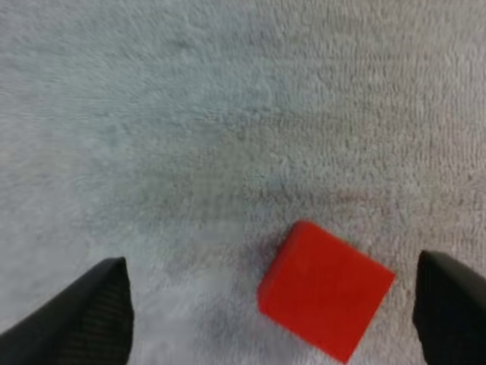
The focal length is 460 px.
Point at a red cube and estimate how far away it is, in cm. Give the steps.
Pixel: (321, 289)
Opposite edges: (297, 334), (348, 246)
Span in the image = √((348 − 297)² + (334 − 246)²) = 102 px
Physical span ≈ 3.8 cm
Depth = focal length × physical span / span in the image = 460 × 3.8 / 102 = 17.1 cm
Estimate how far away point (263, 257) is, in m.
0.214
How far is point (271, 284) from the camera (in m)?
0.178
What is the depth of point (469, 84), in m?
0.221
